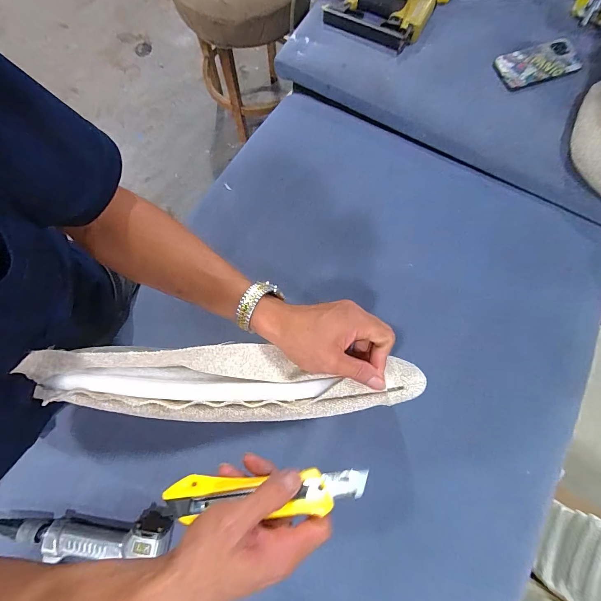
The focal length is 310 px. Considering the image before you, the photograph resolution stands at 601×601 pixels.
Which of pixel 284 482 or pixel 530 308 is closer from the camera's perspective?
pixel 284 482

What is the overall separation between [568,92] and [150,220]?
76.7 cm

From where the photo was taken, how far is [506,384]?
53.9 cm

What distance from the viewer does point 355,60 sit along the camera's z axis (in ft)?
2.085

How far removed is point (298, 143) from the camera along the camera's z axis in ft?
2.081

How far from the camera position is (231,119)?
1.524 m

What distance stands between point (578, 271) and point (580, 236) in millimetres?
65

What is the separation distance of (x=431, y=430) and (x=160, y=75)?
2.089 m

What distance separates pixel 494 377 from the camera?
1.784ft

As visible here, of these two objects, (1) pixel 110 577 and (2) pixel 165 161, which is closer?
(1) pixel 110 577

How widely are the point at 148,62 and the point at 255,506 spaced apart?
2265 mm

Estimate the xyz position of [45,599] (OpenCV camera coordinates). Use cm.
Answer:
(-17.9, 21.0, 21.8)

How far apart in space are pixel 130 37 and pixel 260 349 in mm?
2291

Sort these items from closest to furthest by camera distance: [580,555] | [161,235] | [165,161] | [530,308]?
[161,235]
[530,308]
[580,555]
[165,161]

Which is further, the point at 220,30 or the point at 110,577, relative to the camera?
the point at 220,30

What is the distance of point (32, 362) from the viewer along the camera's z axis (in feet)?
0.975

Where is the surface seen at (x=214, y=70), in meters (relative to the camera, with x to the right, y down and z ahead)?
(-0.417, -1.118, 1.517)

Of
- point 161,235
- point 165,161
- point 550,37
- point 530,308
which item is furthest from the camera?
point 165,161

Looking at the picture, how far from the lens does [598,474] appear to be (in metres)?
1.111

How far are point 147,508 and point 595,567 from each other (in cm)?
97.6

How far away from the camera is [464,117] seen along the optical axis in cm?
60.0

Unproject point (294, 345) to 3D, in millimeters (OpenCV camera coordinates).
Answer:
(-6, 43, 295)

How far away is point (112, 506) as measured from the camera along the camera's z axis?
47.6 cm
